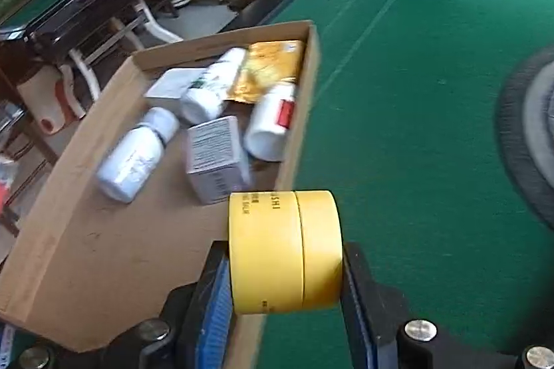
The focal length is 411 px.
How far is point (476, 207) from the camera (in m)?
0.219
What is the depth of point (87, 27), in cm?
147.0
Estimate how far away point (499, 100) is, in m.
0.271
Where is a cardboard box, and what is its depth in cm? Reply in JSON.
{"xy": [71, 268], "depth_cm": 27.7}
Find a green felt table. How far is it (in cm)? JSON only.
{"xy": [424, 42], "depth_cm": 35.1}
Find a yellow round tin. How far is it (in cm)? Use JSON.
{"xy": [284, 251], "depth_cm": 11.2}
